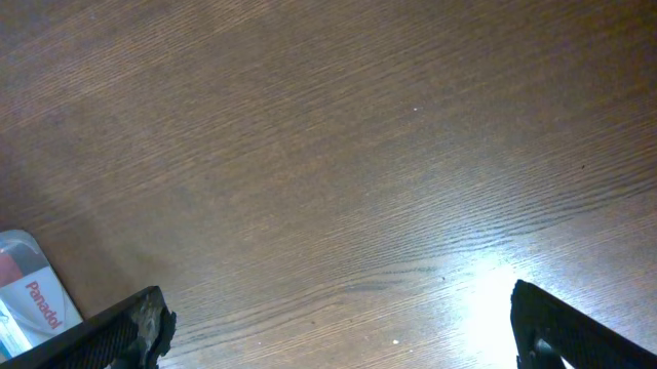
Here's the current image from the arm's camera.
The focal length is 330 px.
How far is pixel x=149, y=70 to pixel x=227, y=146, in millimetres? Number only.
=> 96
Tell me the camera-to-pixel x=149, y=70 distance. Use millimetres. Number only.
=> 295
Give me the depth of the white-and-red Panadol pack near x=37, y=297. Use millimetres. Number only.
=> 297
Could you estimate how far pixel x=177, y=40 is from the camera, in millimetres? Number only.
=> 290
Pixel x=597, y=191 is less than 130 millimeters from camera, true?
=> no
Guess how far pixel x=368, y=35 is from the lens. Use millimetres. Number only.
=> 284
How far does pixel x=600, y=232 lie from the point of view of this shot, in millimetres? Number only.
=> 305
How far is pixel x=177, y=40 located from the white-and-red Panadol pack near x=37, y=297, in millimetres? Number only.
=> 263
